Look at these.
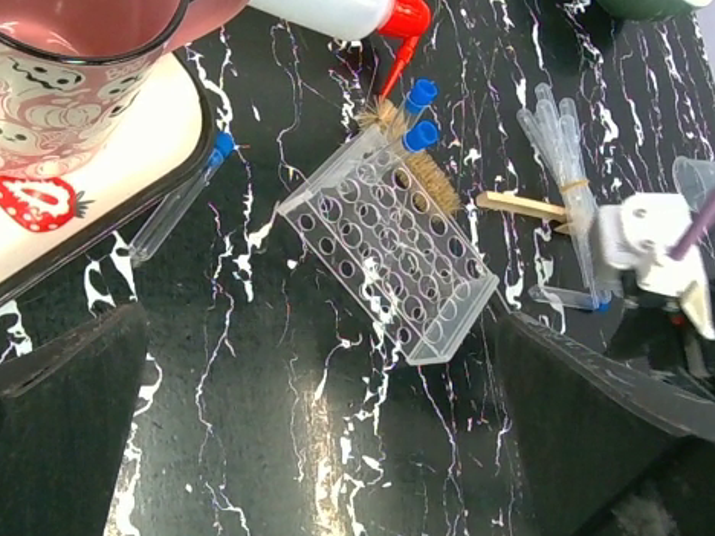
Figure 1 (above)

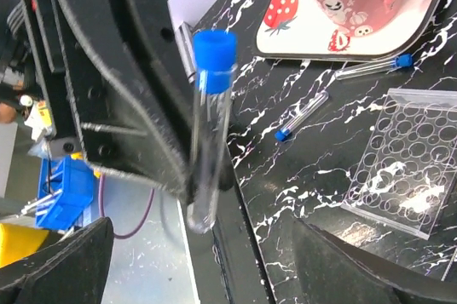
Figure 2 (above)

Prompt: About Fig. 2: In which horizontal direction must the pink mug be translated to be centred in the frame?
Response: left

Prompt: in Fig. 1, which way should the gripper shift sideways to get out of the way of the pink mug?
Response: right

